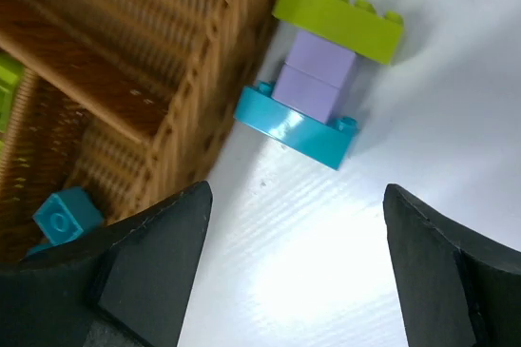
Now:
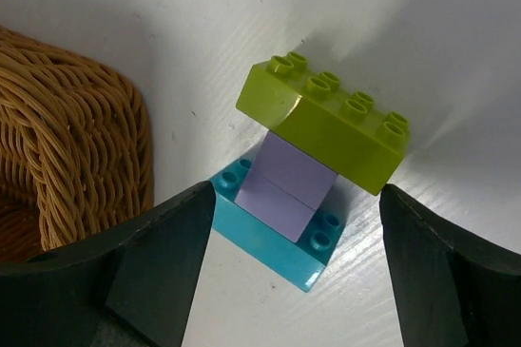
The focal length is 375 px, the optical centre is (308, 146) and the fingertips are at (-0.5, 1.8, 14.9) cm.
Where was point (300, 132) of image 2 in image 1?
[326, 24]
